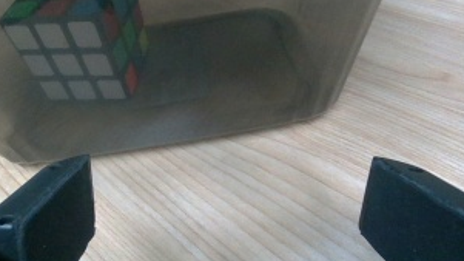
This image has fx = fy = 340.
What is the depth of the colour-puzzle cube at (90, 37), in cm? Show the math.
Physical span ≈ 4.9 cm
Endpoints: (8, 37), (145, 37)
Apparent span = 145 - 8 = 137 px
Distance from the camera = focal length * physical span / apparent span = 340 * 4.9 / 137 = 12.2 cm
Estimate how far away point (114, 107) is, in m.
0.154
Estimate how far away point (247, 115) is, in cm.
17.0
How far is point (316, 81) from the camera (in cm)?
15.6
